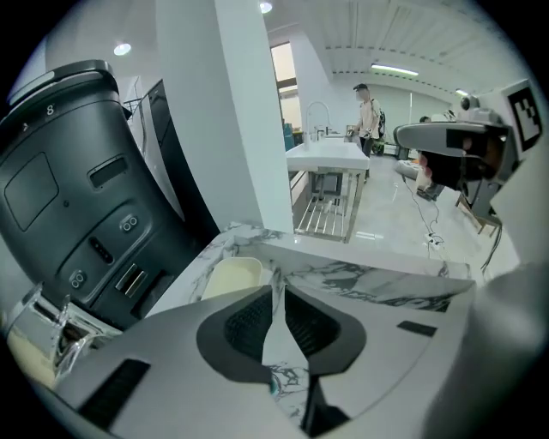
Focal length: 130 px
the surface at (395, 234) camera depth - 41 in.
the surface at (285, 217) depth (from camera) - 20 in.
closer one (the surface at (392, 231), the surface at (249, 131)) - The surface at (249, 131).
